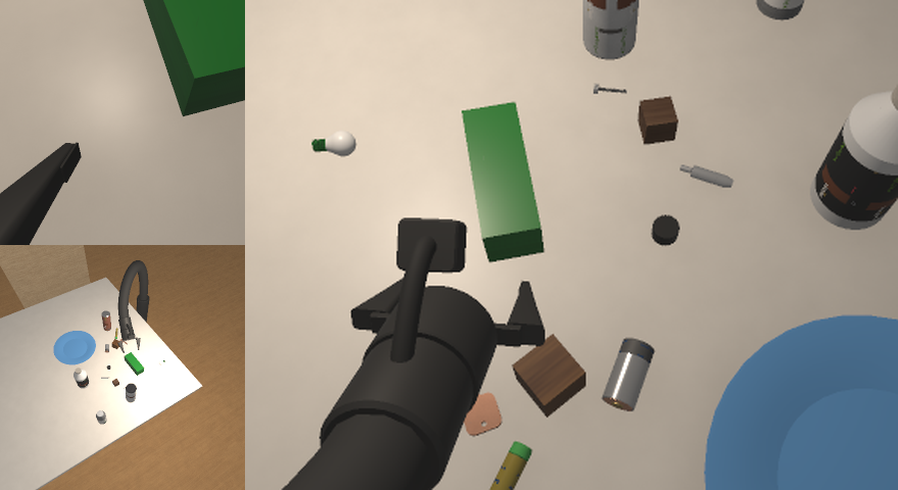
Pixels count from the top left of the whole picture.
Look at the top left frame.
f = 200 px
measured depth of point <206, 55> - 78 millimetres
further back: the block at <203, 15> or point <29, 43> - Point <29, 43>
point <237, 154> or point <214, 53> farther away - Point <237, 154>
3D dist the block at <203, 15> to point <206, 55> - 24 millimetres
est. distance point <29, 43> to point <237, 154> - 157 millimetres
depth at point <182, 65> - 89 millimetres
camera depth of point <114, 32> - 147 millimetres
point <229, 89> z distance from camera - 92 millimetres
